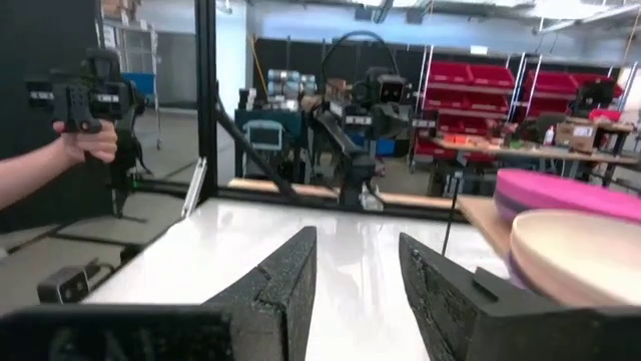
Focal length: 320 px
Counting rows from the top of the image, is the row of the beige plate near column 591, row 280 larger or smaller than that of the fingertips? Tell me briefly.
The row number is larger for the beige plate near column 591, row 280.
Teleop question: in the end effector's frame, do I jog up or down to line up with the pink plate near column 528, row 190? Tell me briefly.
Go down.
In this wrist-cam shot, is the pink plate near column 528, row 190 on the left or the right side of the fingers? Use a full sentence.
Horizontally, the pink plate near column 528, row 190 is offset from the gripper to the right.
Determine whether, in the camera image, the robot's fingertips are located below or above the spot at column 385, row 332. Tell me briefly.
The robot's fingertips appear above the spot at column 385, row 332 in the camera image.
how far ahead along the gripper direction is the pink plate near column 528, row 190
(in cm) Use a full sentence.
The along-axis distance from the fingertips to the pink plate near column 528, row 190 works out to 24.7 cm.
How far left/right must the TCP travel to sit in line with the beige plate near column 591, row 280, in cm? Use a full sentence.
The lateral shift required before the jaws line up with the beige plate near column 591, row 280 is 14.7 cm to the right.
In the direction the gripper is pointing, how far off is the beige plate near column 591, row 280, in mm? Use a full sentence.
For the fingertips to be even with the beige plate near column 591, row 280, the arm must advance 60 mm.
